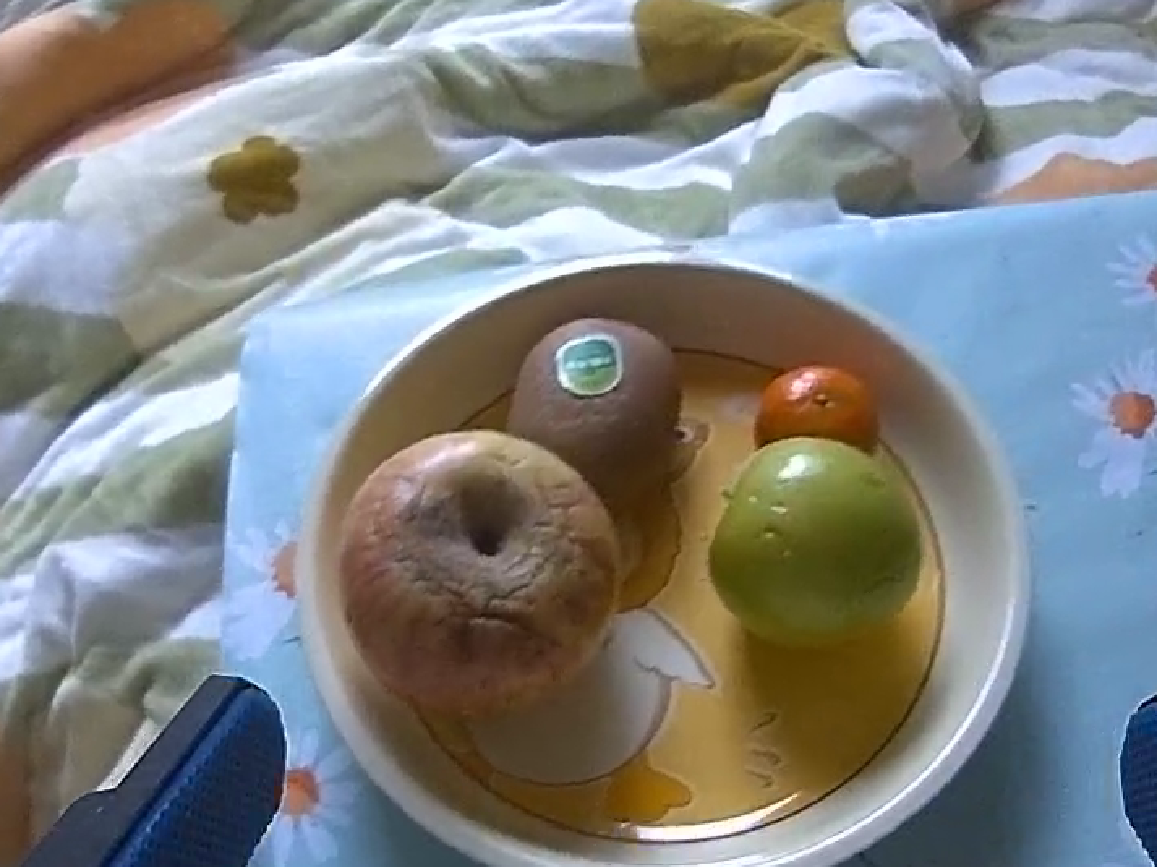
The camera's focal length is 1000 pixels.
- For the kiwi to end up at the green apple at (815, 542), does it shift right or left? Answer in JSON.
- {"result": "right"}
- is the green apple at (815, 542) more than 0.086 m across
Answer in JSON.
- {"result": false}
- the move from the wrinkled apple at (482, 572) to the green apple at (815, 542) in camera left/right, up/down, forward/back? Use m. Use signs: + is right and up and forward. Answer in JSON.
- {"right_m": 0.077, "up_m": 0.005, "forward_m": 0.018}
- Does the wrinkled apple at (482, 572) have a width above 0.1 m? Answer in JSON.
- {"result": false}
- As the camera sees it, how much left or right, up or down, and forward or back does the small mandarin at (819, 405) need to travel to get to the kiwi at (595, 388)? Use m. Positive means right and up and forward. Answer in JSON.
- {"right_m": -0.063, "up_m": 0.005, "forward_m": -0.004}
- Going from the wrinkled apple at (482, 572) to the bowl at (973, 580), what are the camera-frame left/right, up/down and forward/back distances? Use m. Count right and up and forward as positive. Answer in JSON.
- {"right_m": 0.125, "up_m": -0.011, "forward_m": 0.050}
